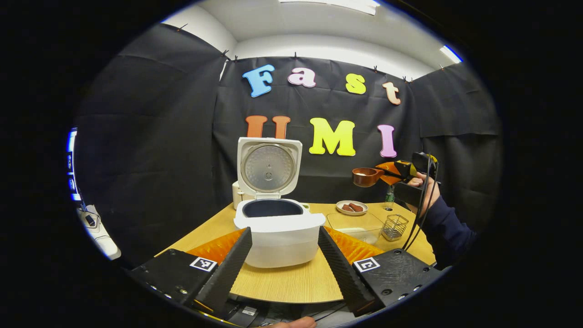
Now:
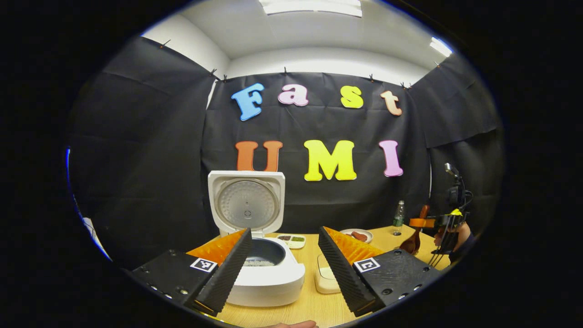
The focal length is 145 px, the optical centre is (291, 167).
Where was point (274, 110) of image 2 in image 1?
[283, 89]
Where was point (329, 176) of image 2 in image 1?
[331, 151]
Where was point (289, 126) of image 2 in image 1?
[297, 104]
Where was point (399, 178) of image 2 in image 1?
[393, 160]
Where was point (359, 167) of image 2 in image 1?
[358, 146]
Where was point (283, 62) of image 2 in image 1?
[293, 47]
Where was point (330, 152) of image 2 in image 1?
[333, 130]
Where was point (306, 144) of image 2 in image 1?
[312, 121]
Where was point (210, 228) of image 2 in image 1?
[218, 199]
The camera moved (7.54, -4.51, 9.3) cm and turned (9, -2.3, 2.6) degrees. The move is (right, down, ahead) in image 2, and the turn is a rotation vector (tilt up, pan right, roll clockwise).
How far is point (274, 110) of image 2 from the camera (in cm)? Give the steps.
In image 1: (283, 89)
Lens distortion: too large to triangulate
Depth ≈ 90.1 cm
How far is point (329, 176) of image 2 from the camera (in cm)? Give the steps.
In image 1: (331, 151)
Lens distortion: small
Without the rotation = (331, 151) rotated by (-9, 2.3, -2.6) degrees = (337, 172)
Disparity in x = 337 − 329 = 8 px, too small to triangulate
Depth ≈ 84.8 cm
